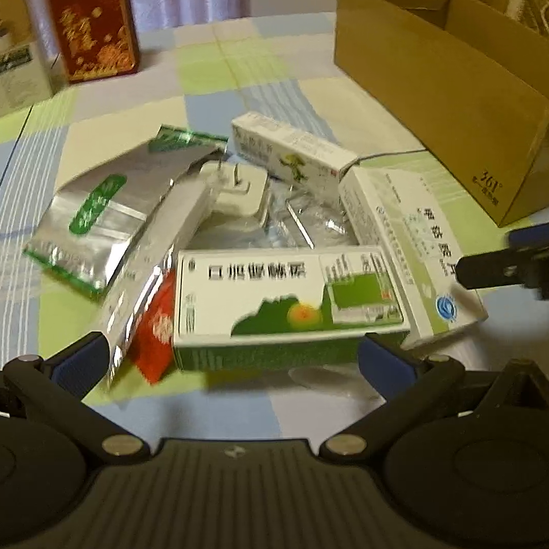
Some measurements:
- Jaw opening for the green-and-white box @ <249, 308> (cm)?
- Probably around 6.0 cm.
- Who is nearer to the camera, the red packet @ <152, 351> or the green-and-white box @ <249, 308>?
- The nearer one is the green-and-white box.
- How far is it from the green-and-white box @ <249, 308> over to the red packet @ <152, 351> (cm)?
- Roughly 7.6 cm in a straight line.
